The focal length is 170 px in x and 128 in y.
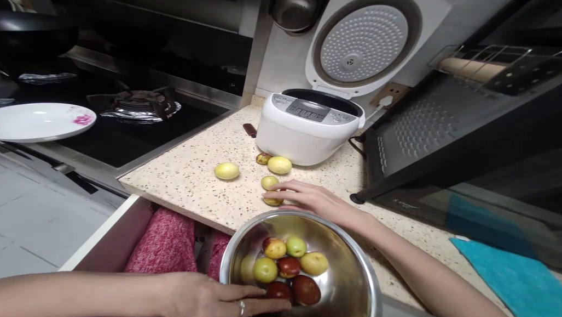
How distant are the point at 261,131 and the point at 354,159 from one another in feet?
1.07

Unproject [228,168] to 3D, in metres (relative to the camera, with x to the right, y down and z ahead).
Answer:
(-0.111, 0.028, 0.341)

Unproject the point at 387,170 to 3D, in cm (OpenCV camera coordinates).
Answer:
(23.3, 3.8, 42.5)

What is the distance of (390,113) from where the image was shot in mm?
606

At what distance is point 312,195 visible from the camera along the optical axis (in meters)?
0.29

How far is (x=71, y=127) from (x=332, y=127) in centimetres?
60.3

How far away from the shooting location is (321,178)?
45.7 centimetres

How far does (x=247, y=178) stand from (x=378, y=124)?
1.666ft

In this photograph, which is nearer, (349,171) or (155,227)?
(155,227)

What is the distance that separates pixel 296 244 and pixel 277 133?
308mm

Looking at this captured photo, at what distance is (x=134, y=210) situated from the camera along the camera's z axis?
0.32m

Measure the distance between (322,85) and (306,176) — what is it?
36.4 cm

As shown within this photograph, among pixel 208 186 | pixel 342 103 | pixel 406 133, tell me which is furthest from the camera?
pixel 342 103

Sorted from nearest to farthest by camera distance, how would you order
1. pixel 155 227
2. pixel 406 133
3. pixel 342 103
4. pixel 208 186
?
pixel 208 186, pixel 155 227, pixel 406 133, pixel 342 103

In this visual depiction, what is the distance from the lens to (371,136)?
621mm

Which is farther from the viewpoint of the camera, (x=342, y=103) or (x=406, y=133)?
(x=342, y=103)

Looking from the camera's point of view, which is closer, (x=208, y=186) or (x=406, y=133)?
(x=208, y=186)

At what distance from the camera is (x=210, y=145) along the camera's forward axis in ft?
1.43

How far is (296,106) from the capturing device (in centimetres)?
35.3

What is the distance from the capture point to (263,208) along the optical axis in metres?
0.33

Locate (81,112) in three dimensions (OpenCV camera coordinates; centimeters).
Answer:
(-50.4, -15.5, 36.9)

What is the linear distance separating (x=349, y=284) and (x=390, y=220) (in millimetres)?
228

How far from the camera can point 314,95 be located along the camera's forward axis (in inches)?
19.95
